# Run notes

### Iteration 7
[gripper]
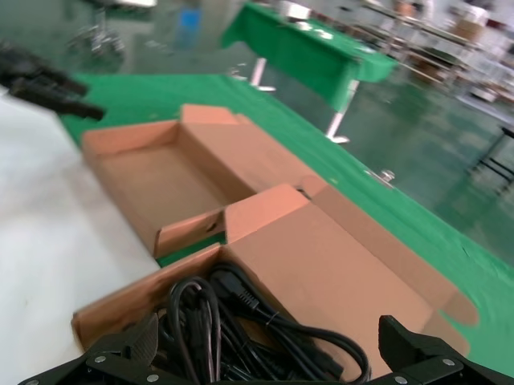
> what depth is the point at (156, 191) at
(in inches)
20.3 in
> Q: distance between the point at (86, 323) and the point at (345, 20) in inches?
264.6 in

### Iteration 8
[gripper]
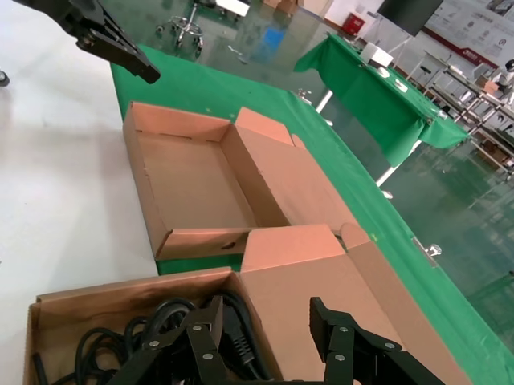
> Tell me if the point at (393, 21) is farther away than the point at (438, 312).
yes
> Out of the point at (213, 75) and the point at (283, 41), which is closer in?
the point at (213, 75)
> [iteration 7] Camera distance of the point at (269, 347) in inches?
13.5 in
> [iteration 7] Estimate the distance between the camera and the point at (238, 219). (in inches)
17.0 in
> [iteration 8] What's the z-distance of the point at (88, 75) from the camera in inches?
21.7 in
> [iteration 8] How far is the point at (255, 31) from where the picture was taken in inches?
180.8 in
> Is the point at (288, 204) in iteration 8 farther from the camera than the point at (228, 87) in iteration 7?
no
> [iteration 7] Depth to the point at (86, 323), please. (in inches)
11.8 in
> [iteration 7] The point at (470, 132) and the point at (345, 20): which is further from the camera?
the point at (345, 20)
